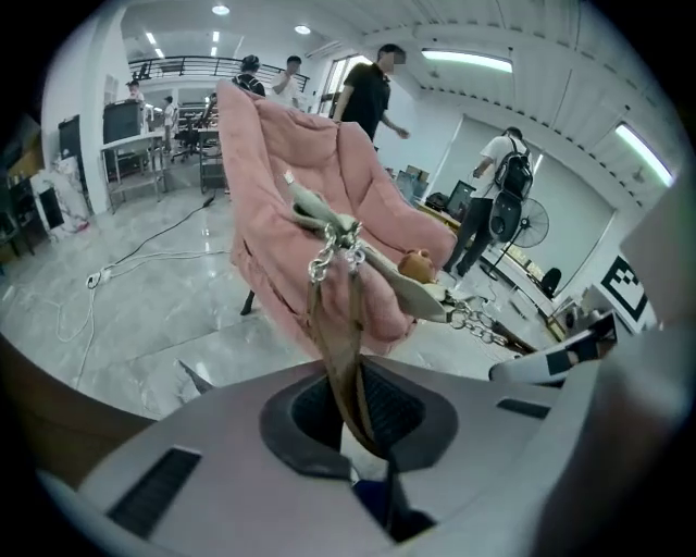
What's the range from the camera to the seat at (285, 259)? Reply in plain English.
It's about 0.20 meters away.
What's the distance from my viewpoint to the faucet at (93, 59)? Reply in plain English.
This photo doesn't show any faucet.
